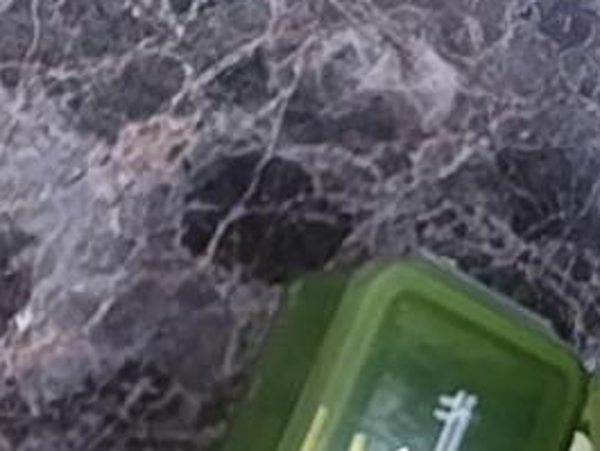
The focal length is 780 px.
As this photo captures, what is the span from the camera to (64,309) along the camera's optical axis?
7.9cm

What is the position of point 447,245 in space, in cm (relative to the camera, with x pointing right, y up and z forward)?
(1.9, -0.3, 9.8)

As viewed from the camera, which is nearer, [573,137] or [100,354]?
[100,354]

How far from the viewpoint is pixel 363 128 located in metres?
0.09

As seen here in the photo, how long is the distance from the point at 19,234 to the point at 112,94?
1.8 centimetres

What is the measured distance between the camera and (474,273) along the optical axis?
9.9cm

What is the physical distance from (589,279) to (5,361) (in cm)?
7.9

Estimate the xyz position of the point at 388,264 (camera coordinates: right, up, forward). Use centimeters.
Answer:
(0.8, -0.3, 6.8)

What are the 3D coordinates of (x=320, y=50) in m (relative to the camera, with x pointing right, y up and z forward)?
(0.002, 0.021, 0.092)

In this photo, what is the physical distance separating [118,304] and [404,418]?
3.4cm

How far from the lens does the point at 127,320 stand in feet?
0.27

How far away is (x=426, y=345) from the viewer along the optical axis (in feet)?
0.22

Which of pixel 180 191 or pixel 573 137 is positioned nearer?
pixel 180 191

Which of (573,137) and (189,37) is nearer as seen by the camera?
(189,37)

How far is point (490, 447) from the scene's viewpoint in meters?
0.07

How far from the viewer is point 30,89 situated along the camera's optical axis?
0.260 ft

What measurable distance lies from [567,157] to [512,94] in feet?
0.04

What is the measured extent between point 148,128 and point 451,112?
3.9 cm

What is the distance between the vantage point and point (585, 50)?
0.359 ft

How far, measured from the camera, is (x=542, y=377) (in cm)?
7.1
